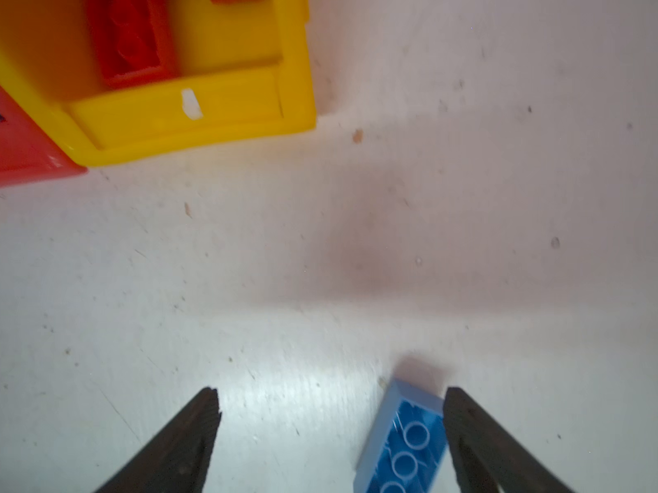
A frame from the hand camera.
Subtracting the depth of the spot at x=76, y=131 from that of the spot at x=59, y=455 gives 0.051 m.
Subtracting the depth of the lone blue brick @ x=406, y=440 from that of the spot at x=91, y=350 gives 0.031 m.
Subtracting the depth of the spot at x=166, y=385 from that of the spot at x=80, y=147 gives -0.042 m.
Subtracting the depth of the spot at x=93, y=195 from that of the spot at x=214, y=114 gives -0.042 m.
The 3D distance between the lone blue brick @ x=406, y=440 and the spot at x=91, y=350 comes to 0.192 m.
